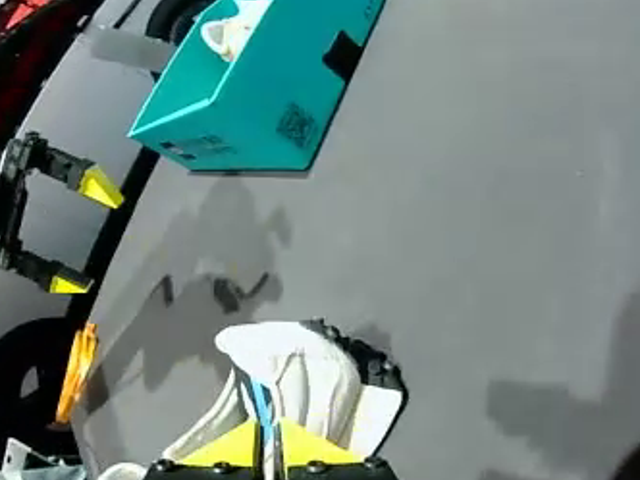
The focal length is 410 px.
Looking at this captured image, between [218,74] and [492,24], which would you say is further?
[218,74]

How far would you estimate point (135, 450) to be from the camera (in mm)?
492

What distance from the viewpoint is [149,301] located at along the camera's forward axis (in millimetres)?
647

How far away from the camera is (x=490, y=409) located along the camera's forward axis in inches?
8.83

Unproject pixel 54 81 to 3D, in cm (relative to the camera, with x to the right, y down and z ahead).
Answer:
(-157.3, -101.8, 199.2)

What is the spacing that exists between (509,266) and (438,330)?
2.63 inches

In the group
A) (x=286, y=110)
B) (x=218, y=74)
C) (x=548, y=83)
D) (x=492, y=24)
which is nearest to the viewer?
(x=548, y=83)

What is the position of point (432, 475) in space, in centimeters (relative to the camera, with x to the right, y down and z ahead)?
(7.8, 15.0, 22.8)

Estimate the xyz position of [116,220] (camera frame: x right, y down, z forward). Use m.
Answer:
(-1.294, -0.143, 2.396)

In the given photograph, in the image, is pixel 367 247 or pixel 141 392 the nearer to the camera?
pixel 367 247

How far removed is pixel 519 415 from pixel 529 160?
0.178 meters

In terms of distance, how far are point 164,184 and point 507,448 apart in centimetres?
81.3

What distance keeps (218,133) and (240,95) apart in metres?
0.082

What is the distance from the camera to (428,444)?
0.242 m

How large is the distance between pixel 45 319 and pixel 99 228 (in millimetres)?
694

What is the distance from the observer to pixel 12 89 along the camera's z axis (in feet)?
6.219

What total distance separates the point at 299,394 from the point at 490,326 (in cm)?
13.1

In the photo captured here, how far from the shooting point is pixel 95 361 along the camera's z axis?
74.7 cm

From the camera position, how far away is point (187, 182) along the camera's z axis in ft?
2.384

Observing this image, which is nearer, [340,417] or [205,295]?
[340,417]

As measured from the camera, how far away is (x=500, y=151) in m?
0.297

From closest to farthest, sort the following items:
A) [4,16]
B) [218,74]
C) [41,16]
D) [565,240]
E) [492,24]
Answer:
[565,240] → [492,24] → [218,74] → [41,16] → [4,16]

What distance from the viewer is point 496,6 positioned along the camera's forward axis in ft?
1.163
